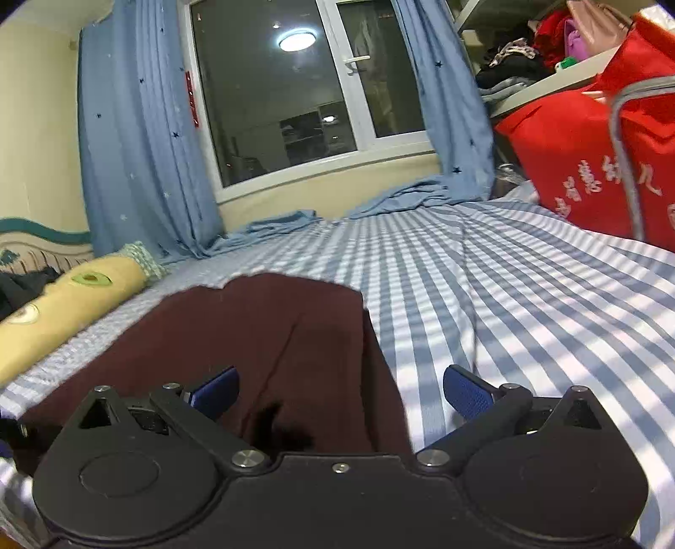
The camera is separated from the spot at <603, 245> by 0.328 meters.
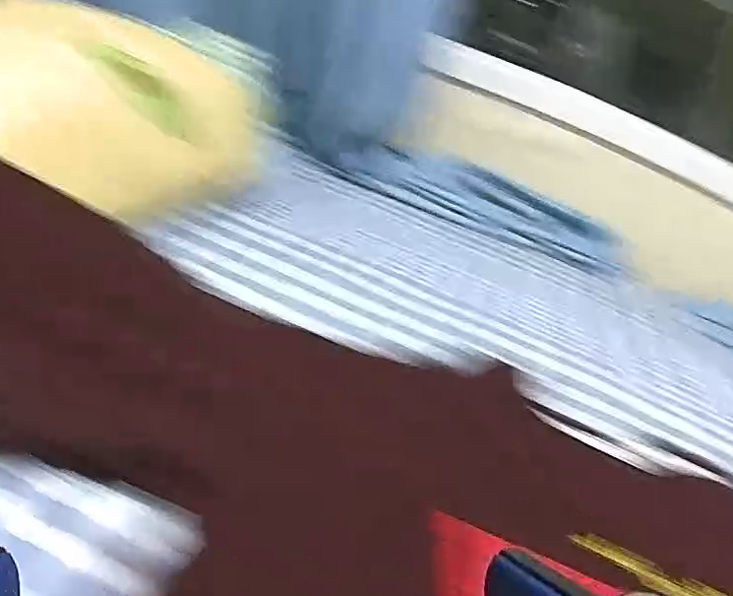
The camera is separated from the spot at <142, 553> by 0.276 meters.
